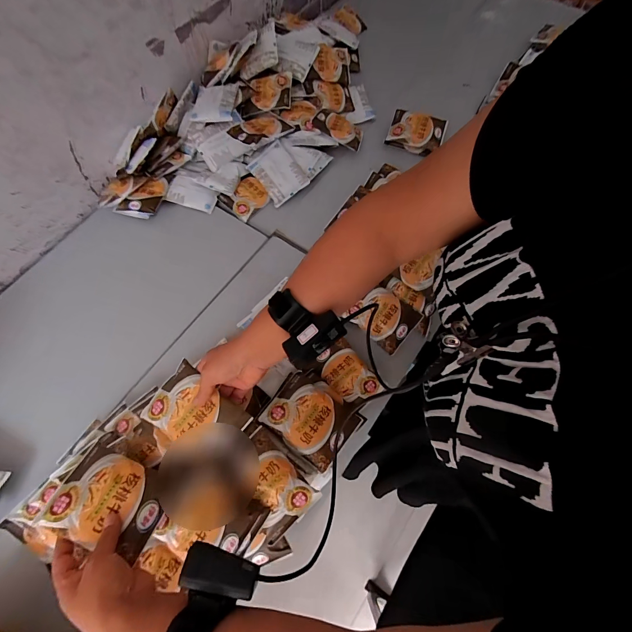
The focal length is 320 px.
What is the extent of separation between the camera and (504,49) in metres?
0.987

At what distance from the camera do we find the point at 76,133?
0.666 metres

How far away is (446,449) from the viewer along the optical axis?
28.5cm

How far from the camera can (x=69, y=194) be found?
0.723 meters

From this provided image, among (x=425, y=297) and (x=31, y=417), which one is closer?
(x=425, y=297)

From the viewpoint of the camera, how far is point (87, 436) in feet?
1.729

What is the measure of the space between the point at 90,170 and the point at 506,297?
0.883 m

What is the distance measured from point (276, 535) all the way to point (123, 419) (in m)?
0.299

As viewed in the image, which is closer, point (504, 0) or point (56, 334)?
point (56, 334)

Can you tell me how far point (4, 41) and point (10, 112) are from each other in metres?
0.104

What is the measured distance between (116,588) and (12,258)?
0.726 meters

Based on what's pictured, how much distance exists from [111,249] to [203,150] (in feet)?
1.299

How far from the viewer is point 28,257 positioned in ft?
2.373

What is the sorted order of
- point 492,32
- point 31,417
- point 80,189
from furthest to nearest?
point 492,32
point 31,417
point 80,189

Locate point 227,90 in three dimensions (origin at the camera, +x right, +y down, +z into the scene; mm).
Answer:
(-212, -541, 771)

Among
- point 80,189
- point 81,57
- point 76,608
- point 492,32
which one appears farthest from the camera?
point 492,32

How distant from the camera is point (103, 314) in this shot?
93.6 cm

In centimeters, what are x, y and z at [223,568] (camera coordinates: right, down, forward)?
(-8.8, 23.9, 30.5)

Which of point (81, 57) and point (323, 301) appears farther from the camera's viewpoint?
point (81, 57)

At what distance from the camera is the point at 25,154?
0.615 metres

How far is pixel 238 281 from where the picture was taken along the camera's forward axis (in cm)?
67.7

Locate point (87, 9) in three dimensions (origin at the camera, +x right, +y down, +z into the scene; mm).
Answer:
(-412, -553, 580)

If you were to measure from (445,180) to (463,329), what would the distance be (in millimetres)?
132
